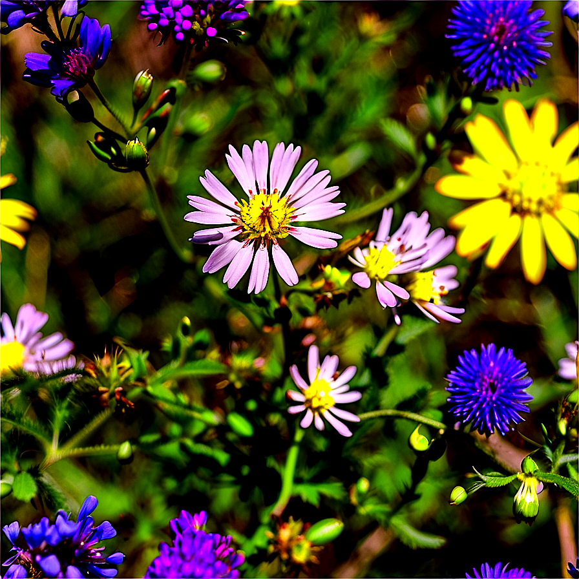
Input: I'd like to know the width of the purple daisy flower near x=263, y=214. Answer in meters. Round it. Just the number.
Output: 0.03
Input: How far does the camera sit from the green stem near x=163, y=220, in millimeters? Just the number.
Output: 164
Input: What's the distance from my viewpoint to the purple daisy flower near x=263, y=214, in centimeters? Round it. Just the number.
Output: 14
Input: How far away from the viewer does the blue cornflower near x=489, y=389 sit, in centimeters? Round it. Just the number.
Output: 15
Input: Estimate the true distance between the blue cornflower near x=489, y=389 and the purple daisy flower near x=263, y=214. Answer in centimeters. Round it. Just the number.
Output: 5
